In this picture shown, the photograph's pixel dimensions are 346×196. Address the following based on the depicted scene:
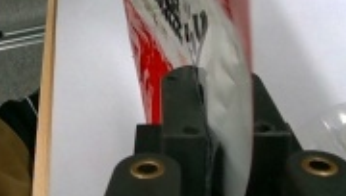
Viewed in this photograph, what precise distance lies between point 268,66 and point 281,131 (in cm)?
19.4

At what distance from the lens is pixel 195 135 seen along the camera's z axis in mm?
79

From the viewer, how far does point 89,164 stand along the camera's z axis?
240 millimetres

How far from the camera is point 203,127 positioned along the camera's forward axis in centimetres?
8.1

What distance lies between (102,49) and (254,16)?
0.113 m

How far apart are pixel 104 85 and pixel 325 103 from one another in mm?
139

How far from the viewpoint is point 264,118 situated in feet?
0.281

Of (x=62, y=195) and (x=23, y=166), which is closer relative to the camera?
(x=62, y=195)

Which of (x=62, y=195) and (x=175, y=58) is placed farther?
(x=62, y=195)

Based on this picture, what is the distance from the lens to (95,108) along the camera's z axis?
266 millimetres

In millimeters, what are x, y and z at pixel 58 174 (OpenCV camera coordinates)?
(-65, 43, 239)

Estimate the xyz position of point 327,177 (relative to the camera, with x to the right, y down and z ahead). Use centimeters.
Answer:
(2.6, 1.3, 7.1)

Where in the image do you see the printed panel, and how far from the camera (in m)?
(197, 33), 0.088 m

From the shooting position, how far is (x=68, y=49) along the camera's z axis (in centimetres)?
30.8

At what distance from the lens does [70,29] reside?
321 millimetres

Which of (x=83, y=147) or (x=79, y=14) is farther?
(x=79, y=14)

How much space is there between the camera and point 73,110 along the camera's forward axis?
26.8cm

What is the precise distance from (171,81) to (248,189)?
0.032 m
